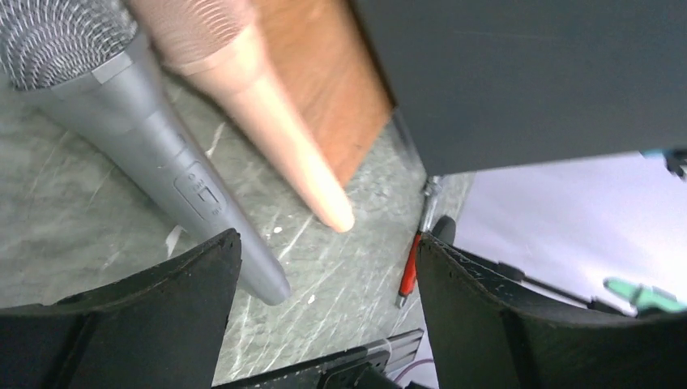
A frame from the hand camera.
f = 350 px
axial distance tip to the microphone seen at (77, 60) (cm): 2.4
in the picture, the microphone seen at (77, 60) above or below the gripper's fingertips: above
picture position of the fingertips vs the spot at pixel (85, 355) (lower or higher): higher
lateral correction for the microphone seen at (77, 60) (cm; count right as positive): -8.1
